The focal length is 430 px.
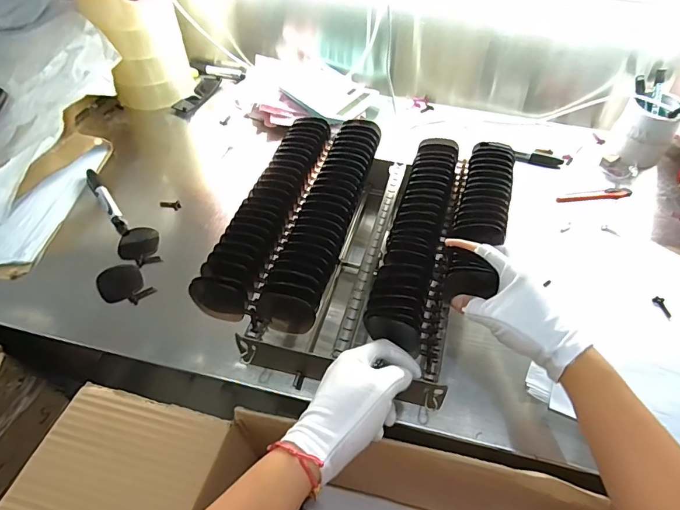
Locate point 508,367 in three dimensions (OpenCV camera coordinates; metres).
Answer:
(0.202, 0.135, 0.495)

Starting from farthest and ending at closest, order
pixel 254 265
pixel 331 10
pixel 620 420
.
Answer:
pixel 331 10 → pixel 254 265 → pixel 620 420

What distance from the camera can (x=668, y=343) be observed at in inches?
17.78

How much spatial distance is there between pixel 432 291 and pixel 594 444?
0.613ft

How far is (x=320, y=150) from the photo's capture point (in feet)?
1.82

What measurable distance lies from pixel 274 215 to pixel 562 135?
548 mm

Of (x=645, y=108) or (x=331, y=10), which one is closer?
(x=645, y=108)

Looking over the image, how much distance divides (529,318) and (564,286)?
20.0cm

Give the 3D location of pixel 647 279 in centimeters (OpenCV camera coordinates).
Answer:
(39.5, 3.1, 51.8)

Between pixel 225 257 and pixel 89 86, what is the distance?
351 mm

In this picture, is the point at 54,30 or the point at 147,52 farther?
the point at 147,52

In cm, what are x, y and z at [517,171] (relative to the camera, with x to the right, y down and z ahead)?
(28.6, -13.4, 66.6)

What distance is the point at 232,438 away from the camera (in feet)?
1.29

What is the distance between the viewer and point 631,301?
19.56 inches

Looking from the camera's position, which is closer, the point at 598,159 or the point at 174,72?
the point at 598,159

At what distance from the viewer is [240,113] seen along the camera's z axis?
31.52 inches

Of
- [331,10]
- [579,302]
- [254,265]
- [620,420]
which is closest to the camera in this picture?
[620,420]

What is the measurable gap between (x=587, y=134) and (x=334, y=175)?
1.663ft

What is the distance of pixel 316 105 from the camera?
29.35 inches

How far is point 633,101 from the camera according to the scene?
2.144 ft

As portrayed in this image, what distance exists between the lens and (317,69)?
2.607ft

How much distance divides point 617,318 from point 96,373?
69.8 centimetres

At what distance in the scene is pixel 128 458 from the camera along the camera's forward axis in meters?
0.39
